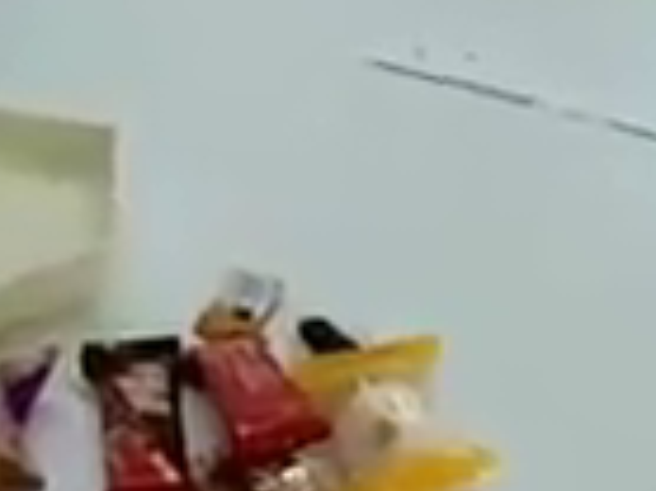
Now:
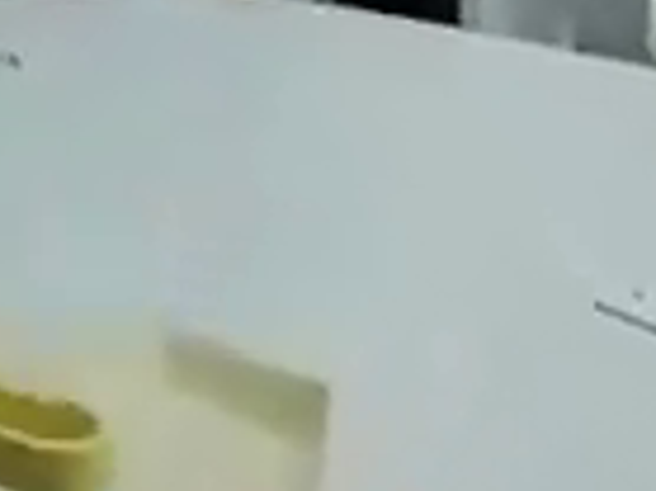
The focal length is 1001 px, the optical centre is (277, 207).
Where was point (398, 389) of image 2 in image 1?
[187, 139]
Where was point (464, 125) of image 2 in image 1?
out of view
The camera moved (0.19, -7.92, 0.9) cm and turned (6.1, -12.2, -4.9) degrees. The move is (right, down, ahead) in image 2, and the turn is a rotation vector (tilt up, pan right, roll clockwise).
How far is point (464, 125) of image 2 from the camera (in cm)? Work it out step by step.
Match in image 1: out of view, so can't triangulate
Depth ~ 102.7 cm
